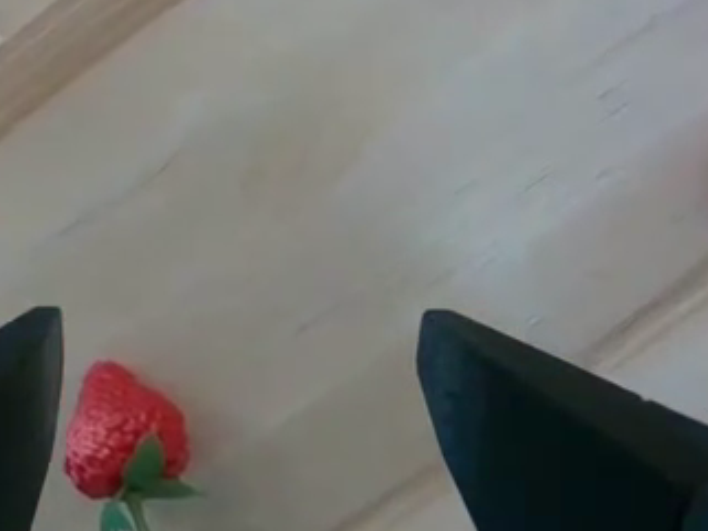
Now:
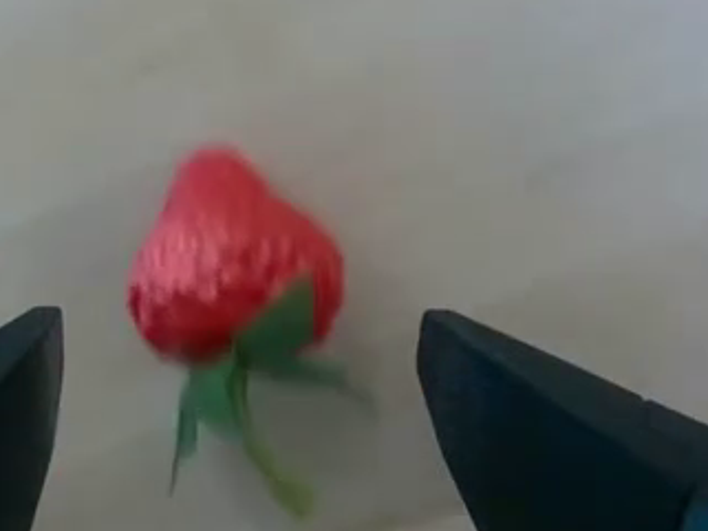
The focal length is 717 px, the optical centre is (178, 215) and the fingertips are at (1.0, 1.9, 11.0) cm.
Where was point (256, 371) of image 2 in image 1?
[145, 494]
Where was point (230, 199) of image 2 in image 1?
[111, 395]
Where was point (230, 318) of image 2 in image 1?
[118, 465]
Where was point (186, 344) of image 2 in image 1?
[97, 486]
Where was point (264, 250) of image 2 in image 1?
[131, 423]
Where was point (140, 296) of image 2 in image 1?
[68, 461]
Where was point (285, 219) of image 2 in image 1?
[143, 401]
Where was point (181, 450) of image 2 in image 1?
out of view
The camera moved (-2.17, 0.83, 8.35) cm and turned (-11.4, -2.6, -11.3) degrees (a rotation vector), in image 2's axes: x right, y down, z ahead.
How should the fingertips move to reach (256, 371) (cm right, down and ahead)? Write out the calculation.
Same point in image 1: (145, 494)
Lens distortion: small
With the camera's turn undone = (145, 494) rotated by (11.4, 2.6, 11.3) degrees = (141, 332)
Shift in x = 141 − 256 = -115 px
Pixels from centre = 141 − 178 = -37 px
Depth = (focal length × move right − pixels from centre × move ahead) ÷ shift = (717 × (-2.17) − (-37) × 8.35) ÷ (-115) = (-1555.89 − (-308.95)) ÷ (-115) = -1246.94 ÷ (-115) = 10.8 cm
Right of the camera = (x − centre x) × depth ÷ focal length = (256 − 178) × 10.8 ÷ 717 = 1.2 cm
Down from the camera = (y − centre y) × depth ÷ focal length = (371 − 215) × 10.8 ÷ 717 = 2.3 cm
From the fingertips = (right, down, depth) − fingertips = (1.2, 2.3, 10.8) − (1.0, 1.9, 11.0) = (0.2, 0.4, -0.2) cm
Is that point where the fingertips would close? yes
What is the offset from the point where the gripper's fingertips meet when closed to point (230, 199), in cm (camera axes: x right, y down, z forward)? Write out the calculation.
Same point in image 1: (111, 395)
Lens distortion: small
With the camera's turn undone = (111, 395) rotated by (11.4, 2.6, 11.3) degrees = (126, 236)
Shift in x = 126 − 230 = -104 px
Pixels from centre = 126 − 178 = -52 px
Depth = (focal length × move right − pixels from centre × move ahead) ÷ shift = (717 × (-2.17) − (-52) × 8.35) ÷ (-104) = (-1555.89 − (-434.2)) ÷ (-104) = -1121.69 ÷ (-104) = 10.8 cm
Right of the camera = (x − centre x) × depth ÷ focal length = (230 − 178) × 10.8 ÷ 717 = 0.8 cm
Down from the camera = (y − centre y) × depth ÷ focal length = (199 − 215) × 10.8 ÷ 717 = -0.2 cm
From the fingertips = (right, down, depth) − fingertips = (0.8, -0.2, 10.8) − (1.0, 1.9, 11.0) = (-0.2, -2.1, -0.2) cm
Is that point where the fingertips would close? no
